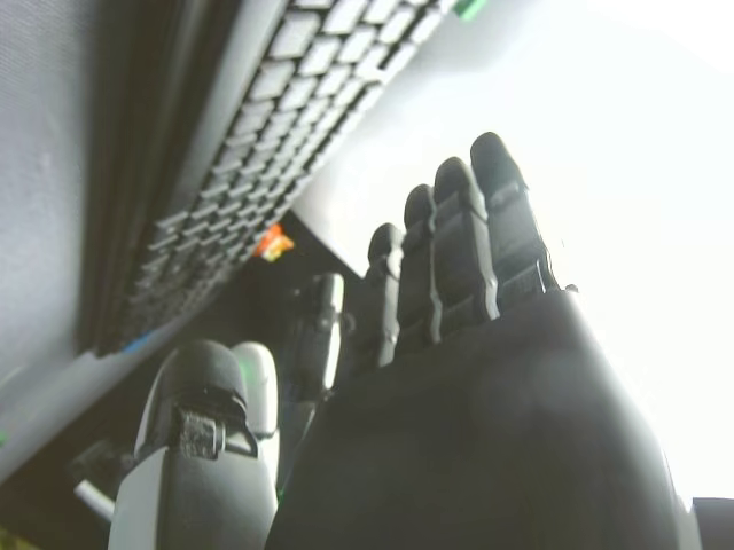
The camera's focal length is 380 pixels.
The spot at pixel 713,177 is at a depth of 40.6cm.
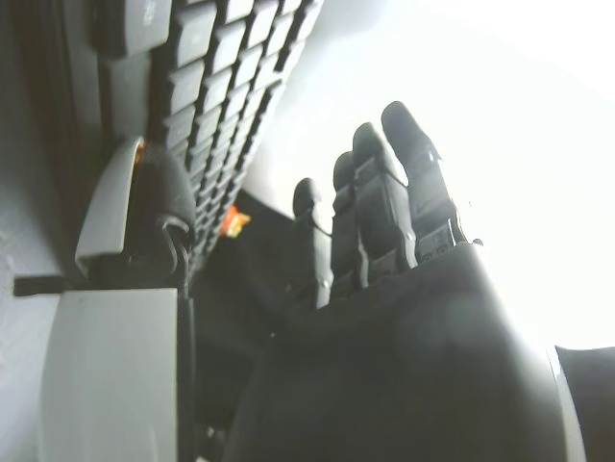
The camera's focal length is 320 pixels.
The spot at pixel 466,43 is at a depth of 38.7cm.
